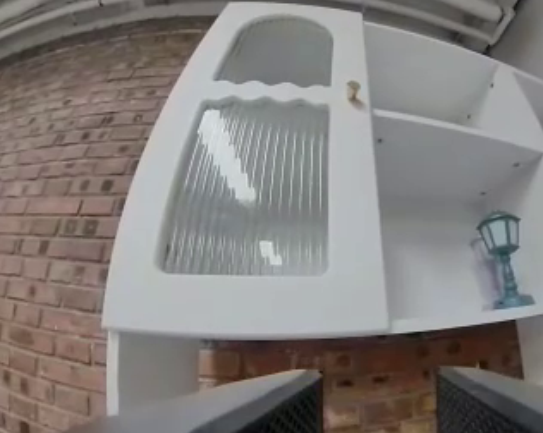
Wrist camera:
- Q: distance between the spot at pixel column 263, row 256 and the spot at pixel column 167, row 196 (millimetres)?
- 135 millimetres.
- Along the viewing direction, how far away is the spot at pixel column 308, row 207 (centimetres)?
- 29.9 centimetres.
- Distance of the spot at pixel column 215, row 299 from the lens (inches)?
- 10.2 inches.
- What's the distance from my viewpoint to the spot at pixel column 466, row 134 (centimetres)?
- 35.4 centimetres.
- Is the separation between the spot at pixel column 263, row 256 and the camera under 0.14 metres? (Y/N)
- N.
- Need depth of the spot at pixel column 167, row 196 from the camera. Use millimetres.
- 319 millimetres.
